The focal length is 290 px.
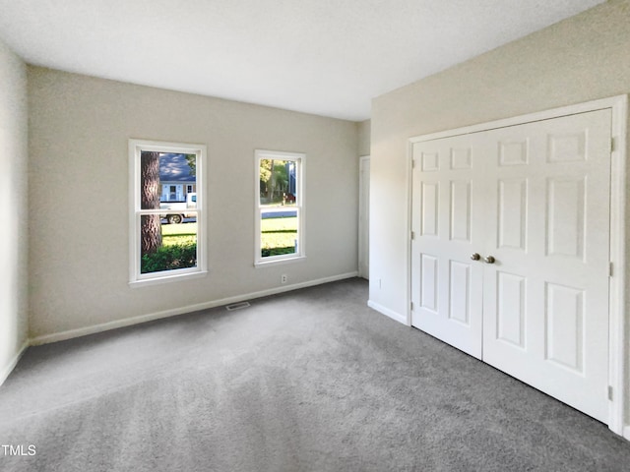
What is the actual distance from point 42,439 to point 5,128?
2.35 m

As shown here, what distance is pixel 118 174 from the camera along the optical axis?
3.27 meters

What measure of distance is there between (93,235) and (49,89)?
149 cm

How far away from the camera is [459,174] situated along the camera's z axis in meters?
2.80

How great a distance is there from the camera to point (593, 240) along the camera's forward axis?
1943 millimetres

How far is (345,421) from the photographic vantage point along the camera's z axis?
193 cm

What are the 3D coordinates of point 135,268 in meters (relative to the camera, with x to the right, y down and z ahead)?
(-2.10, 0.39, 3.42)

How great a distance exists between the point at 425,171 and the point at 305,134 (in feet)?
7.21

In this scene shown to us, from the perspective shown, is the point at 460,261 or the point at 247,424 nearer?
the point at 247,424

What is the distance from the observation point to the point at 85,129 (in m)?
3.07

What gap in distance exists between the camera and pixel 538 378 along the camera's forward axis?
2258mm

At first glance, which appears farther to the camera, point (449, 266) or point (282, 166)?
point (282, 166)

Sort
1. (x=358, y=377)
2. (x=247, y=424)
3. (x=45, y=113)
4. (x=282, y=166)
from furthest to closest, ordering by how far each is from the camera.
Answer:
1. (x=282, y=166)
2. (x=45, y=113)
3. (x=358, y=377)
4. (x=247, y=424)

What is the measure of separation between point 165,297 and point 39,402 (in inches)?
63.3

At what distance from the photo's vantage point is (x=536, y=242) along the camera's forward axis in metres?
2.24

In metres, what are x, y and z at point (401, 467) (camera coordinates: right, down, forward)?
(0.47, 1.26, 1.59)

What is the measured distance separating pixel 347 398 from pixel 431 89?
3015mm

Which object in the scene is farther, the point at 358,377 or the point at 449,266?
the point at 449,266

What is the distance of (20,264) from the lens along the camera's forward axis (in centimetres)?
270

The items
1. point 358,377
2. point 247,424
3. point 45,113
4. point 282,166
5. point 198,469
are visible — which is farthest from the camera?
point 282,166

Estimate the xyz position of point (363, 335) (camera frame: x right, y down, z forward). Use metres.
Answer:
(0.53, 1.09, 3.19)

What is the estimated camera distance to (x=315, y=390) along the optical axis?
7.39 feet

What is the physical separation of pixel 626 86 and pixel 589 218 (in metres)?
0.83
